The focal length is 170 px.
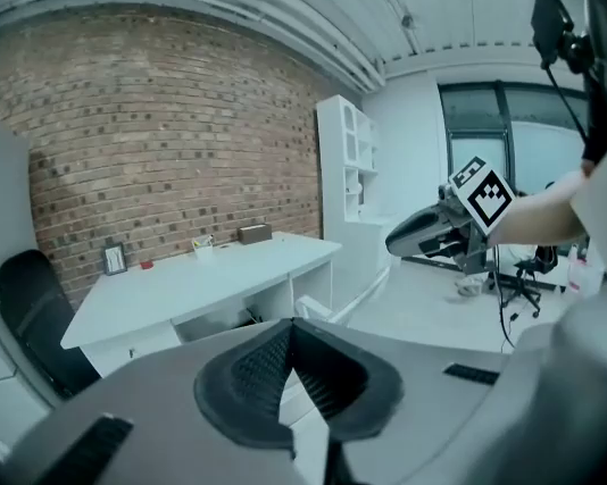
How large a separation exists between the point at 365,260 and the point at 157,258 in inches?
60.34

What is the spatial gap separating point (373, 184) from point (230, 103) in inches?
76.66

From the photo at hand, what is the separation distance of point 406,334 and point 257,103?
2.03m

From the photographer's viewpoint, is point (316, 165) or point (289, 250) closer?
point (289, 250)

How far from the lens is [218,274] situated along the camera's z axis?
2.122ft

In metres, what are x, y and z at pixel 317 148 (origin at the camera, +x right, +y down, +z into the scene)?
(0.152, -0.930, 1.565)

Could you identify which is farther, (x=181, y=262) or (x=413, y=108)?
(x=413, y=108)

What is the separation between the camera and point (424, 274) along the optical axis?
6.277 feet

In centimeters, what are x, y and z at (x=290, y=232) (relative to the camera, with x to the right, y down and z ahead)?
(-11.3, -8.9, 148.9)

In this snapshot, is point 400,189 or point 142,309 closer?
point 142,309

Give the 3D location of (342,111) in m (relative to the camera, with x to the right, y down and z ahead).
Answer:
(0.363, -1.135, 1.267)

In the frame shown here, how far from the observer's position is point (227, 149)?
0.95 meters

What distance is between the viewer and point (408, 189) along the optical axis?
2091mm

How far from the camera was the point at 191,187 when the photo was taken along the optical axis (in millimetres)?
842

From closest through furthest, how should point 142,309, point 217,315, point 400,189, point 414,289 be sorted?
point 142,309 → point 217,315 → point 414,289 → point 400,189

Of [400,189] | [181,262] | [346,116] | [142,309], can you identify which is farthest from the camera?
[400,189]

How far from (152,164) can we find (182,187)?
0.691 feet

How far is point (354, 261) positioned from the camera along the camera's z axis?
1.56 meters

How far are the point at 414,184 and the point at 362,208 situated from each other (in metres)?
0.78

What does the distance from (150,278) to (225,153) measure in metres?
0.84

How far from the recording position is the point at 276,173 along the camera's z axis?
1.27 m

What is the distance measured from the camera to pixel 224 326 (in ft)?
3.45

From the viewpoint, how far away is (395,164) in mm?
2113
